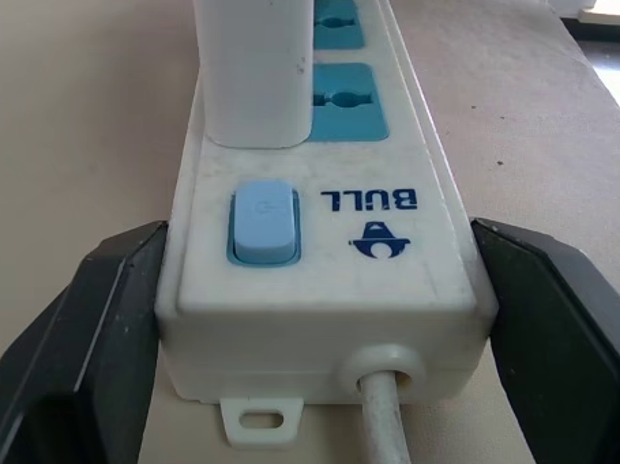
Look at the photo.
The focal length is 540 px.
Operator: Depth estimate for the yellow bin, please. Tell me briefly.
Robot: I can't answer that: there isn't a yellow bin in the photo.
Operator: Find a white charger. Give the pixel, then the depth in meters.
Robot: <254, 8>, 0.090 m
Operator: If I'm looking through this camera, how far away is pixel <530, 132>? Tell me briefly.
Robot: Pixel <530, 132> appears at a camera distance of 0.179 m.
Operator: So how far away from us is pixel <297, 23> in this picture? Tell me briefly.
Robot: The camera is separated from pixel <297, 23> by 0.094 m.
